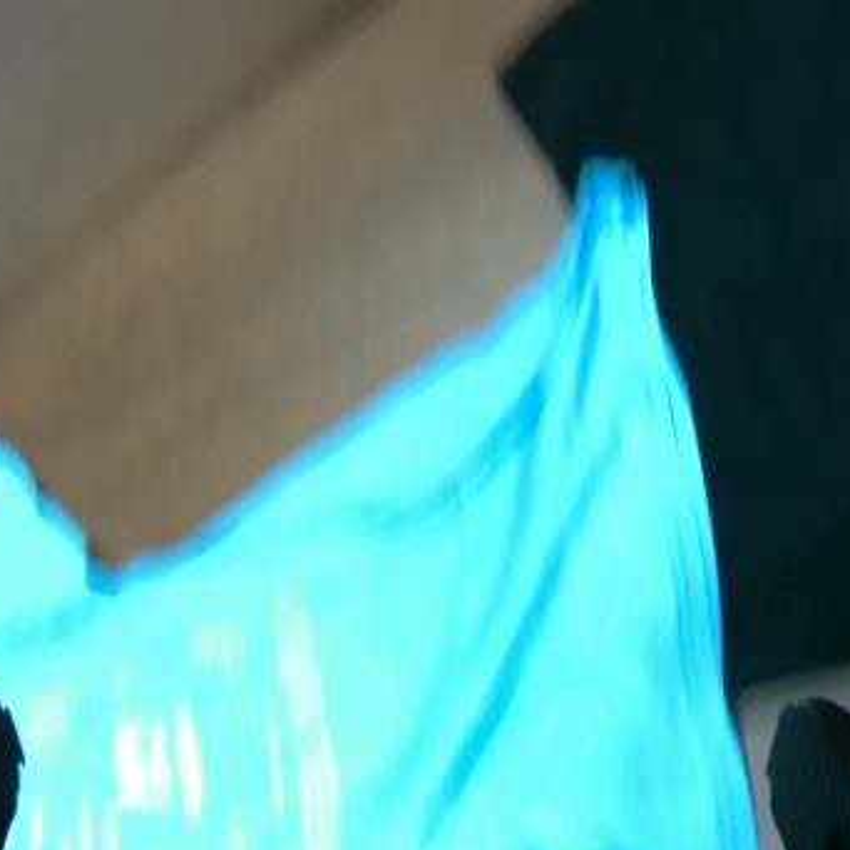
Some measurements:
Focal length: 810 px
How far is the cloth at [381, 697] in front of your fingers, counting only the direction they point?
27.9 cm
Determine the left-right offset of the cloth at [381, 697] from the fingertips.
Left: 0.8 cm
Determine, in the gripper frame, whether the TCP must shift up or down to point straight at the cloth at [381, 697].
Down
